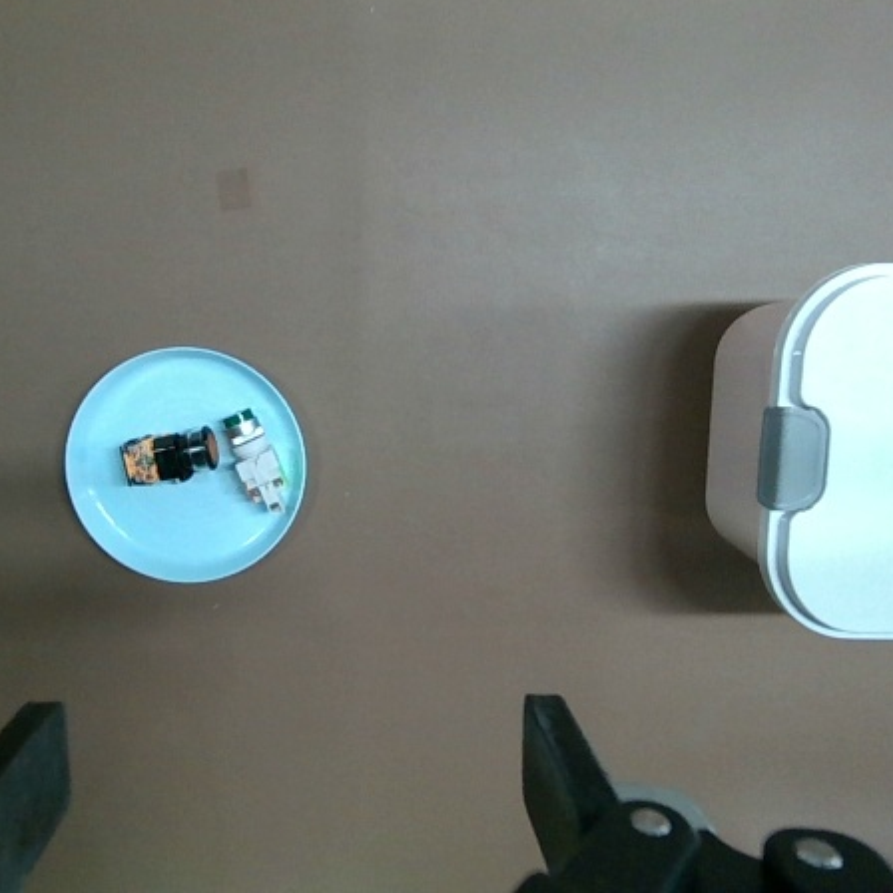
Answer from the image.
Input: Compute the distance along the gripper's forward axis from the finger tips to the green-and-white component seen at column 254, row 471. Use millimetres. Return JSON.
Output: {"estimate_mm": 417}
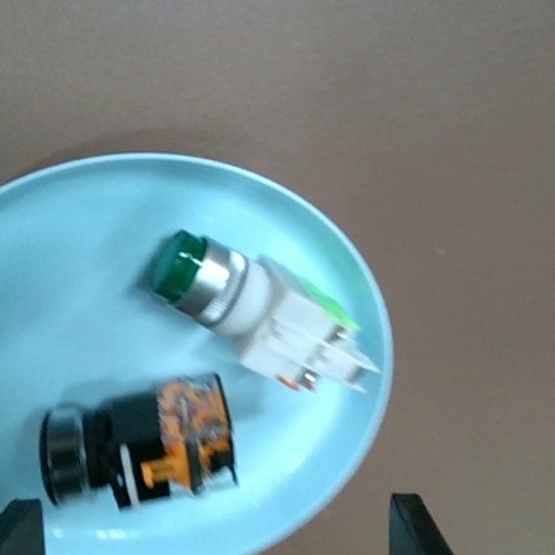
Input: Compute the distance along the gripper's forward axis from the finger tips to the green-and-white component seen at column 253, row 307. Use millimetres. Return JSON.
Output: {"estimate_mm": 35}
